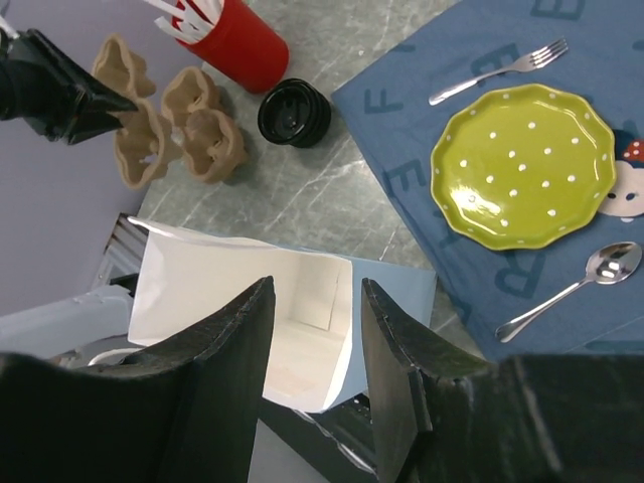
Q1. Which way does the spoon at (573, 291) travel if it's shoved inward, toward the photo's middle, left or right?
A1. Left.

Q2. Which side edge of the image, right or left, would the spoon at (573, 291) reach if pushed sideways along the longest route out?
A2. Left.

